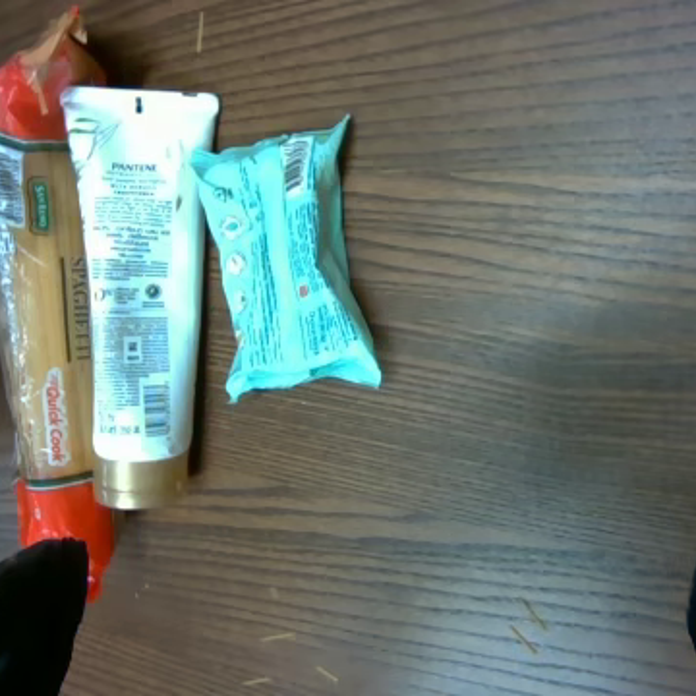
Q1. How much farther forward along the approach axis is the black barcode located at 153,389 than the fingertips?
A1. 20.6 cm.

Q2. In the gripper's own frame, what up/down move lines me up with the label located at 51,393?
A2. Down 8.6 cm.

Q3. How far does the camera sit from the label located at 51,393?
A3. 32.3 cm.

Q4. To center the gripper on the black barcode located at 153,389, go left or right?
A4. Left.

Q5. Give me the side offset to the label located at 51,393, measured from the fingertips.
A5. Left 17.3 cm.

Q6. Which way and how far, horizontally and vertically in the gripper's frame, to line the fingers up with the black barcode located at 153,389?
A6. Left 11.7 cm / down 8.1 cm.

